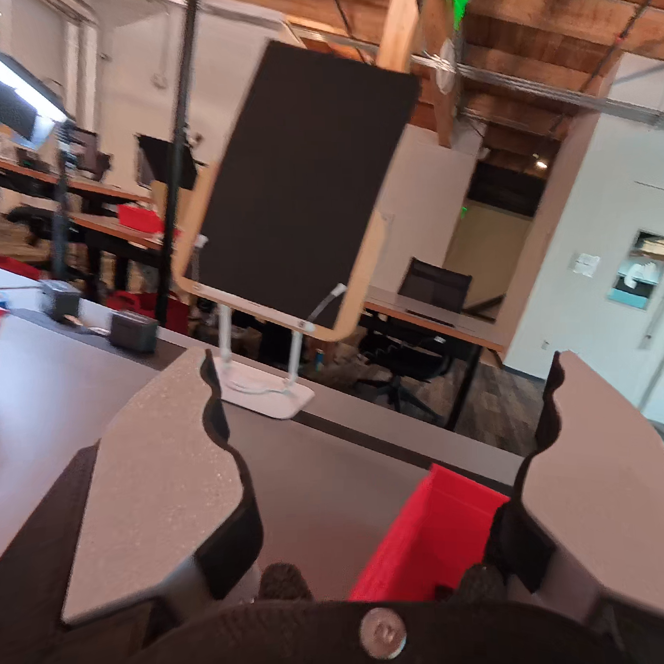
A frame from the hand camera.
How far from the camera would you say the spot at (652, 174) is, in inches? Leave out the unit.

150.9

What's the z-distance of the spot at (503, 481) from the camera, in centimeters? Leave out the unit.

62.2

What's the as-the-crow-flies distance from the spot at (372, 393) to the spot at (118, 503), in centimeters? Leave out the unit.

241.0

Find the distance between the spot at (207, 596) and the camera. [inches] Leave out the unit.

2.6

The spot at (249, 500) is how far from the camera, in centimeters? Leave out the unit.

7.2

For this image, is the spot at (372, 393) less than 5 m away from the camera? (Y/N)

Y

